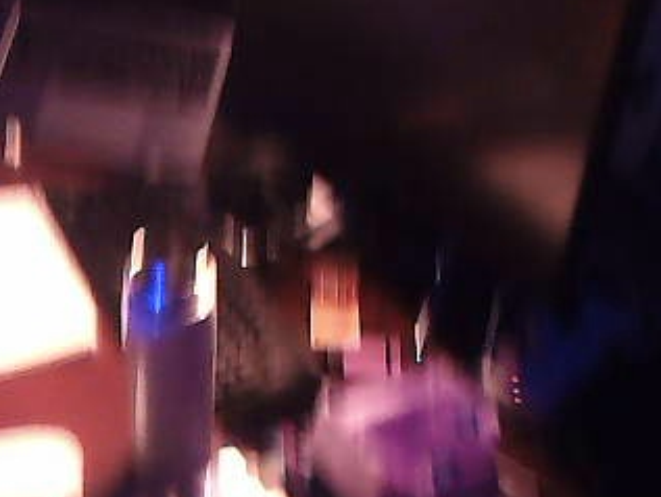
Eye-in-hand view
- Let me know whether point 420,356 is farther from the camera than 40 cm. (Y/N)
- Y
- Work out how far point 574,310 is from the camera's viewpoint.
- 100.1 cm
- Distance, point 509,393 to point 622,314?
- 21.1 cm
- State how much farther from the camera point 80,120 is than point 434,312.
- 32.1 cm
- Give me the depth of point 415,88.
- 94.8 cm
